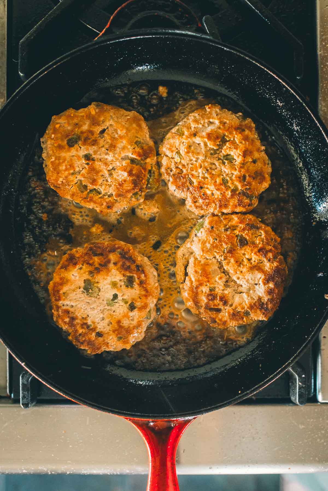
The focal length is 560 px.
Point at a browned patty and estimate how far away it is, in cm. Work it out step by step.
Position in the image: (99, 157)
Edge pixels: (46, 132), (150, 179)
Size in pixels = √((150 - 46)² + (179 - 132)²) = 114 px
Physical size ≈ 8.8 cm
Distance = focal length · physical size / size in pixels = 560 · 8.8 / 114 = 43.2 cm
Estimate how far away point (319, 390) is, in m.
0.464
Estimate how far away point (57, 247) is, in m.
0.454
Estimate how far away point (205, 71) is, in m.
0.457
